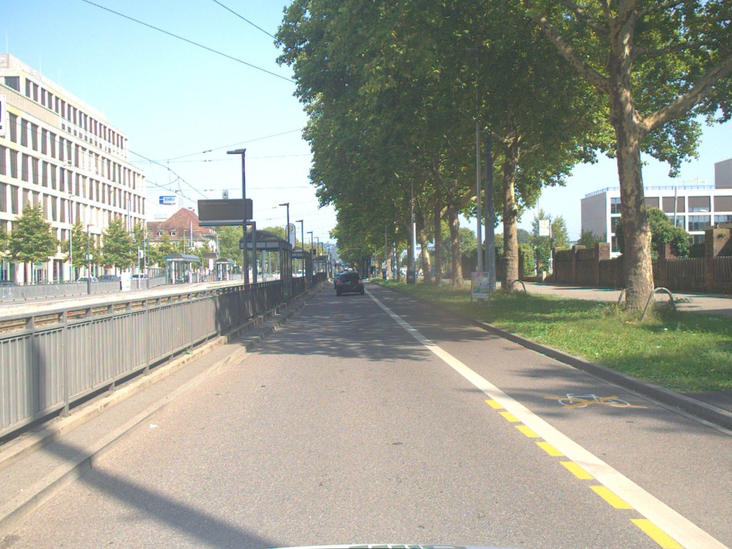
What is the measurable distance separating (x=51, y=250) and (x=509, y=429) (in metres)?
70.0

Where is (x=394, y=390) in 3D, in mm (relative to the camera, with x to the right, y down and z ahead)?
(377, 1460, 9731)

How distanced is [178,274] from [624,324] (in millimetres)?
67005

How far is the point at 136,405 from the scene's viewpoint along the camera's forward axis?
8.05 m

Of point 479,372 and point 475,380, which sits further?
point 479,372

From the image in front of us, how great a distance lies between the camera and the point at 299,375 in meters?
11.1

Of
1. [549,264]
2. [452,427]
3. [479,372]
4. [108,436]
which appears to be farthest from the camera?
[549,264]

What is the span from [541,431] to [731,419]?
2000 millimetres

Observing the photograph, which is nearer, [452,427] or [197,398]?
[452,427]

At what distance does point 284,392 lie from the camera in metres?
9.66

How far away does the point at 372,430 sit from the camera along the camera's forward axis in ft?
23.9

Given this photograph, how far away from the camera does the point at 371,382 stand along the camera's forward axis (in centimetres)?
1035

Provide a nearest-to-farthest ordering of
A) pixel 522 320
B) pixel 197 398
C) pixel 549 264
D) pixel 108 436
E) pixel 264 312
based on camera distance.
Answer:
pixel 108 436, pixel 197 398, pixel 522 320, pixel 264 312, pixel 549 264

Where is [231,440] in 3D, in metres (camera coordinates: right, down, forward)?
(-1.23, 1.46, 6.81)

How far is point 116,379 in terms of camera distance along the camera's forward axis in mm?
8284

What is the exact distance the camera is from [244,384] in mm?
10298

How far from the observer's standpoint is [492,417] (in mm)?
7867

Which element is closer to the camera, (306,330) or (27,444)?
(27,444)

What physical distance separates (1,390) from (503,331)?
13.0m

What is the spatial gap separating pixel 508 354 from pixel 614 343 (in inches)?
72.9

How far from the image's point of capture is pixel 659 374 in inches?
390

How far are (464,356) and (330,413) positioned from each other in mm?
5555

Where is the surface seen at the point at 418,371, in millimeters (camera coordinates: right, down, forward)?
(813, 1425, 11358)
